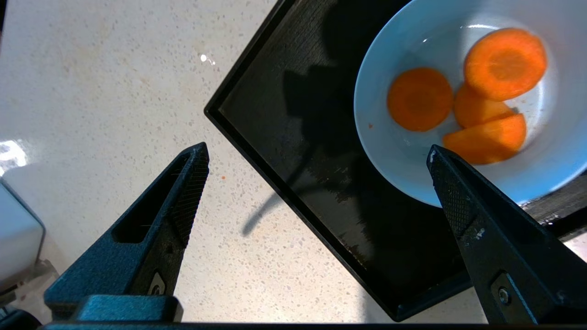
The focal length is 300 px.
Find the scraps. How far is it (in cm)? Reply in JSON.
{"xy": [419, 99], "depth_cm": 18.6}
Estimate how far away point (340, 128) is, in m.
0.238
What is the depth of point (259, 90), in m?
0.258
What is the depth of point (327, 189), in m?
0.258
